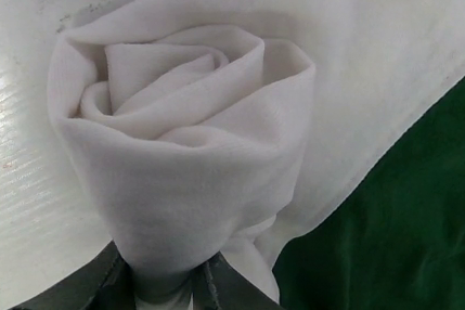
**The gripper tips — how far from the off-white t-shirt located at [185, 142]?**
0.051 m, roughly.

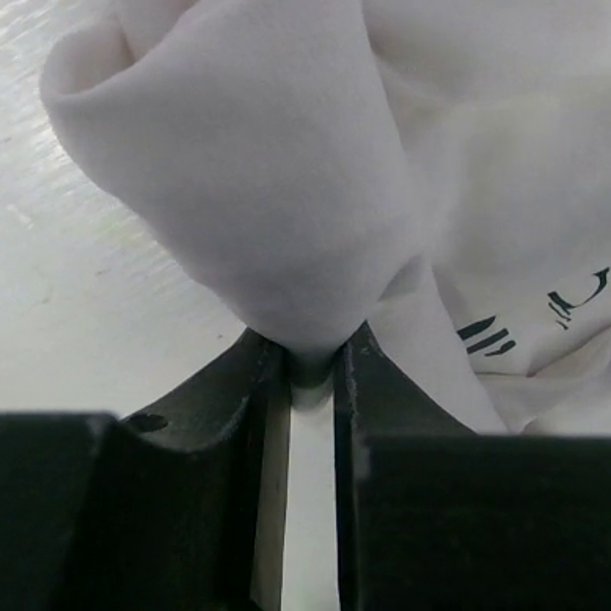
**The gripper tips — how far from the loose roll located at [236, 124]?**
0.058 m, roughly.

